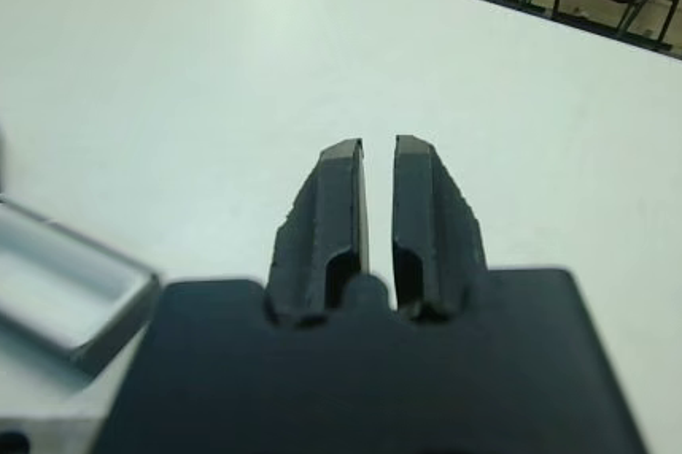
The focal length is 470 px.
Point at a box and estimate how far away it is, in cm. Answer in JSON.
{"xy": [31, 280], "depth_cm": 23.3}
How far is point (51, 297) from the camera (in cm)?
22.7
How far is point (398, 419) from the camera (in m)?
0.05
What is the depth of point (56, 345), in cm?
19.5
